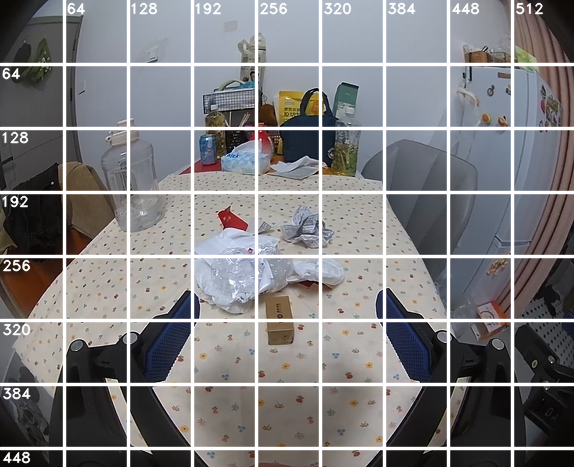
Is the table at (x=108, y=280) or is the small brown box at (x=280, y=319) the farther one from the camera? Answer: table
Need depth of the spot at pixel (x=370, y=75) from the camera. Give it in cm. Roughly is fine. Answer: 84
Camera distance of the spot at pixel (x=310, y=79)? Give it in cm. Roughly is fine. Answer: 88
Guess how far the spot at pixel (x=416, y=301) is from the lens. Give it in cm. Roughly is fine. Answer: 26
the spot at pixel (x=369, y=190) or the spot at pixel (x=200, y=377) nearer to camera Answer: spot at pixel (x=200, y=377)
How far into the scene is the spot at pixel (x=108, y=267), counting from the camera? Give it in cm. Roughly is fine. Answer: 29
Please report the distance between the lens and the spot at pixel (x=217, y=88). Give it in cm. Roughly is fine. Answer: 89
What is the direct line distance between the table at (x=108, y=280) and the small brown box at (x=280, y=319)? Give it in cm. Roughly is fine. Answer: 29
